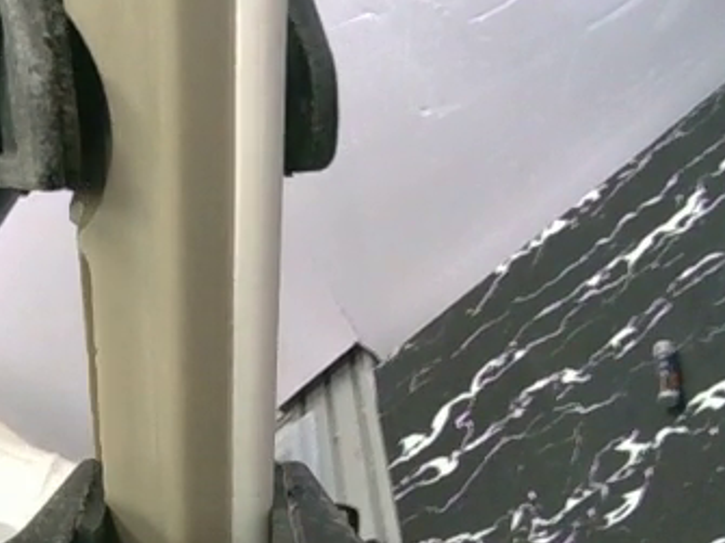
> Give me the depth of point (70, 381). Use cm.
78.3 cm
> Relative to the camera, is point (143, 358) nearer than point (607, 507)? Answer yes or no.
yes
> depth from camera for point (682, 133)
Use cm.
69.6 cm
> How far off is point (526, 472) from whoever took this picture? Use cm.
56.9 cm
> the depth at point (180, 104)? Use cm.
9.8 cm
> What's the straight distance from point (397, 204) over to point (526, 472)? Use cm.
25.5 cm
